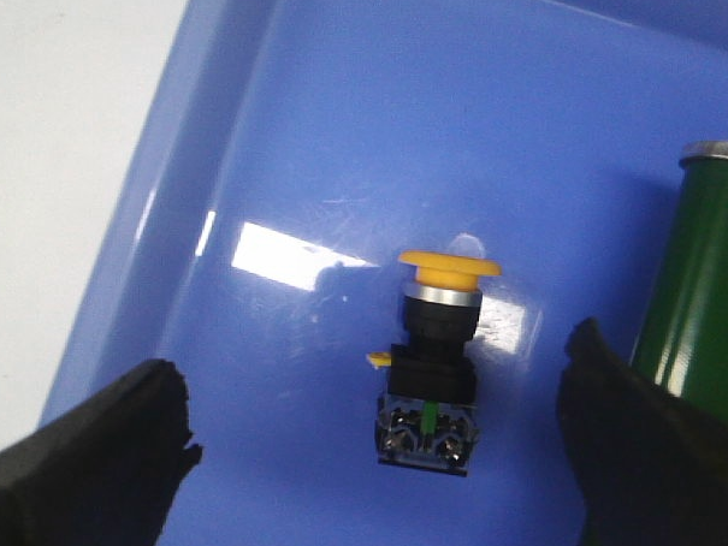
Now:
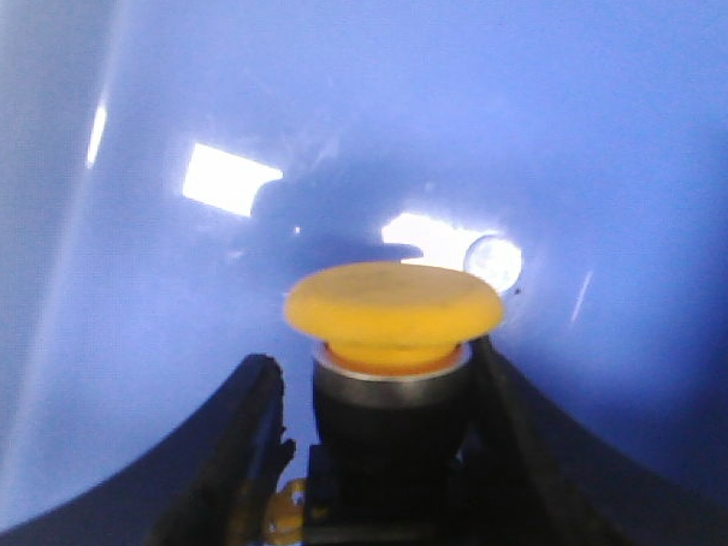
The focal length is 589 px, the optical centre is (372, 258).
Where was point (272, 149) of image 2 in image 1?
[330, 182]
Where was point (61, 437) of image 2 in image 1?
[193, 366]
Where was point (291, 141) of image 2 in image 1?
[342, 177]
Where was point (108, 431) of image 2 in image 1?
[222, 362]
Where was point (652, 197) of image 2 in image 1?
[574, 210]
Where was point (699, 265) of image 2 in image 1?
[608, 254]
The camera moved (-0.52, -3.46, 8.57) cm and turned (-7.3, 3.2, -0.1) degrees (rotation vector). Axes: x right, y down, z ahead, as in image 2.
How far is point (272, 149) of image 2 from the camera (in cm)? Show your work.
Same point in image 1: (330, 182)
Lens distortion: small
With the camera's turn undone = (330, 182) rotated by (7.3, -3.2, 0.1) degrees = (295, 103)
Parallax in y = 103 - 149 = -46 px
Pixels from centre = 103 - 258 = -155 px
Depth = (focal length × move down - pixels from centre × move ahead) / parallax = (589 × (-3.46) - (-155) × 8.57) / (-46) = (-2037.94 - (-1328.35)) / (-46) = -709.59 / (-46) = 15.4 cm
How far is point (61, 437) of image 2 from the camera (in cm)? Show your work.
Same point in image 1: (193, 366)
Lens distortion: small
With the camera's turn undone = (193, 366) rotated by (7.3, -3.2, 0.1) degrees = (159, 291)
Parallax in y = 291 - 437 = -146 px
Pixels from centre = 291 - 258 = 33 px
Depth = (focal length × move down - pixels from centre × move ahead) / parallax = (589 × (-3.46) - 33 × 8.57) / (-146) = (-2037.94 - 282.81) / (-146) = -2320.75 / (-146) = 15.9 cm
